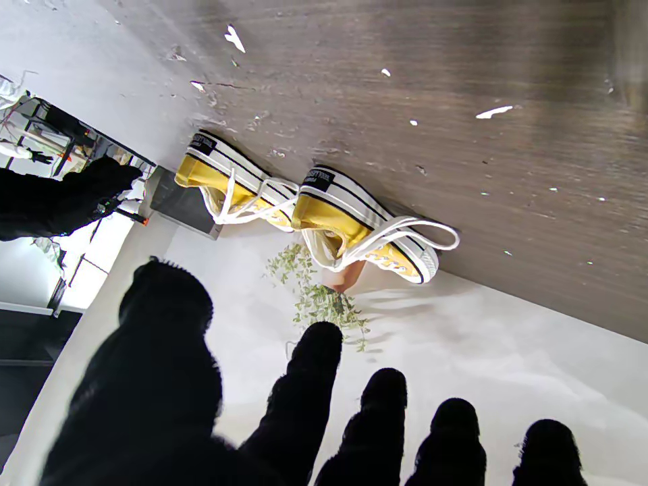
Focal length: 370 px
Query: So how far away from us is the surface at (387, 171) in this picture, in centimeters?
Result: 32.2
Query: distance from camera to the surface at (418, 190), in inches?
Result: 12.8
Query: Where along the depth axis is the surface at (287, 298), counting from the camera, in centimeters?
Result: 74.1
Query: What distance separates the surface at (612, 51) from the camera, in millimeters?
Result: 110
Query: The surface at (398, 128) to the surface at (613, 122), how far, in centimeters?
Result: 12.1
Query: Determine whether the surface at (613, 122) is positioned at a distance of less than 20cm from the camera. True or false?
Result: True
